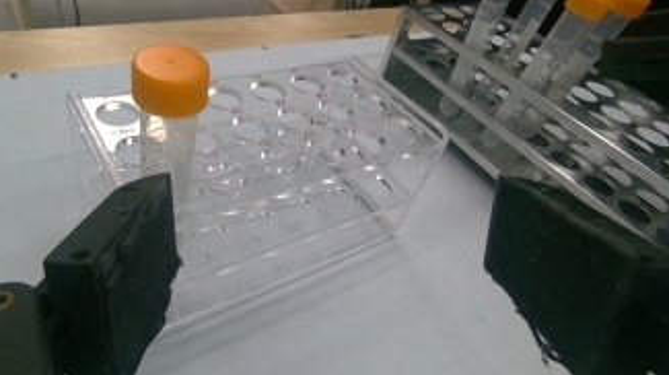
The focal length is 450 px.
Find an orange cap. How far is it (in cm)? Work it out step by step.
Pixel: (169, 66)
Edges: (132, 80), (208, 80)
Apparent span = 208 − 132 = 76 px
Physical span ≈ 2.0 cm
Depth = focal length × physical span ÷ apparent span = 450 × 2.0 ÷ 76 = 11.8 cm
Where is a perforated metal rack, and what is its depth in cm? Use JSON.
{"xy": [612, 147], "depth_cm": 24.0}
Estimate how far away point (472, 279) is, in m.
0.25
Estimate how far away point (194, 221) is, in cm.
15.4
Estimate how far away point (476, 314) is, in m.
0.23
